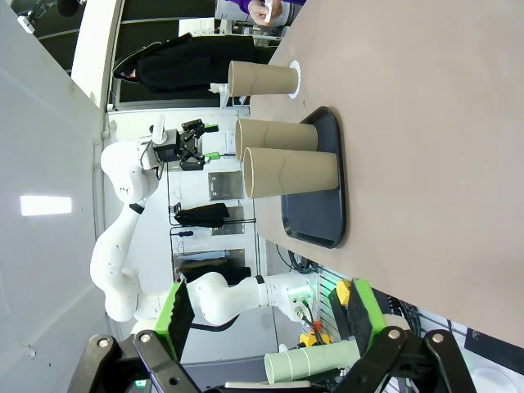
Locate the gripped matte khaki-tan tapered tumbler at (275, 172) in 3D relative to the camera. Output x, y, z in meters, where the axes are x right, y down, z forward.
(0.019, -0.051, 0.457)
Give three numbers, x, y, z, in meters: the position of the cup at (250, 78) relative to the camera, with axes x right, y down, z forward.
(-0.030, -0.287, 0.625)
